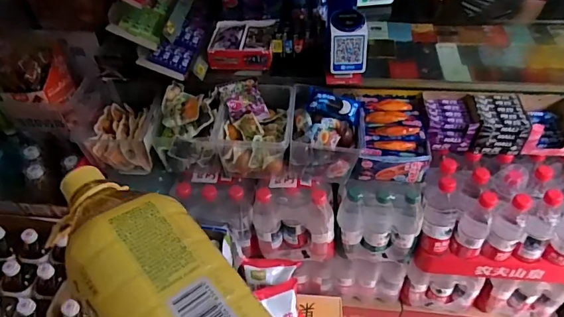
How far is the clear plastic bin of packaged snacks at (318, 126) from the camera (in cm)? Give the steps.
Edges: (326, 90), (326, 181)
Physical size ≈ 20.3 cm
Size in pixels = 181 − 90 = 91 px
Focal length ≈ 430 px
Distance from the camera = focal length × physical size / size in pixels = 430 × 20.3 / 91 = 95.9 cm
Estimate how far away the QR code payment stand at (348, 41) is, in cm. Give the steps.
Edges: (348, 9), (349, 74)
Physical size ≈ 14.3 cm
Size in pixels = √((349 − 348)² + (74 − 9)²) = 65 px
Distance from the camera = focal length × physical size / size in pixels = 430 × 14.3 / 65 = 94.6 cm
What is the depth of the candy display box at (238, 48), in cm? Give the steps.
Edges: (207, 47), (271, 46)
Physical size ≈ 15.3 cm
Size in pixels = √((271 − 207)² + (47 − 46)²) = 64 px
Distance from the camera = focal length × physical size / size in pixels = 430 × 15.3 / 64 = 102.8 cm
